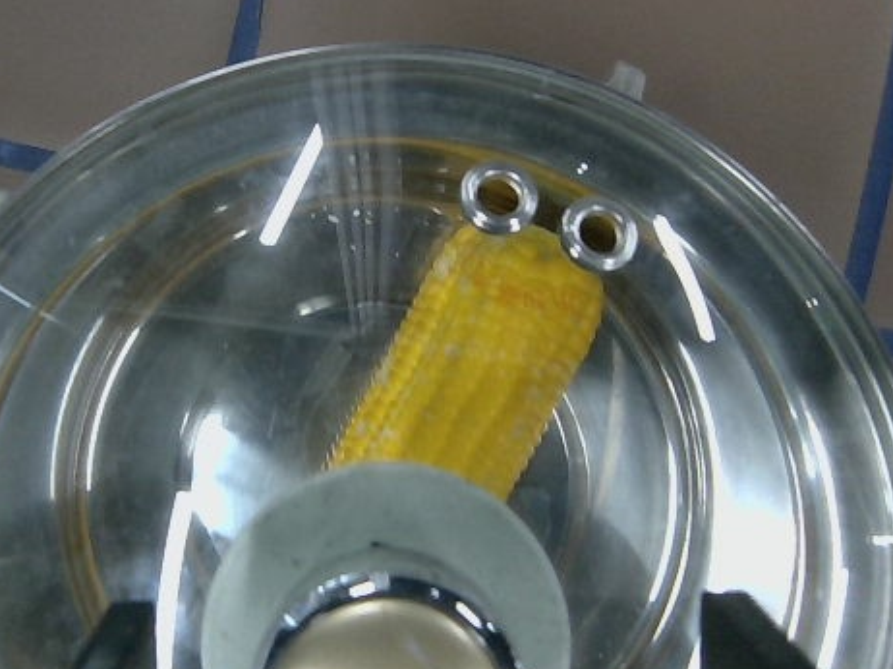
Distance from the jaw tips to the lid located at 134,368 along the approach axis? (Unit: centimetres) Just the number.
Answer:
11.7
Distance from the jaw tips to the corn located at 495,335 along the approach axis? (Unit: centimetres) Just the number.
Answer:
8.1
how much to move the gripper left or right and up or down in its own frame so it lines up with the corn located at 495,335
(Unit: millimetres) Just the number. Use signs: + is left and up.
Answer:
-25, 38
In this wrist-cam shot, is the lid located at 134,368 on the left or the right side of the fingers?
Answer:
left
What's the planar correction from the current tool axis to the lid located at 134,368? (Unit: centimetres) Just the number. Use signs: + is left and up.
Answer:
8.0, 2.1
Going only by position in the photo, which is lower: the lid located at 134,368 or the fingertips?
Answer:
the fingertips
